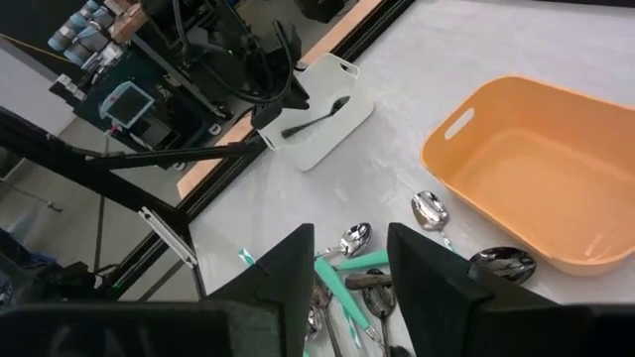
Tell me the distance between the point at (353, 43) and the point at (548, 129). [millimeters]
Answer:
About 455 millimeters.
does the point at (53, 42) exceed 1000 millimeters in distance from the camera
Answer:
Yes.
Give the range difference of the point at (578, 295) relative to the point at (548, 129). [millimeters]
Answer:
Around -72 millimeters, I think.
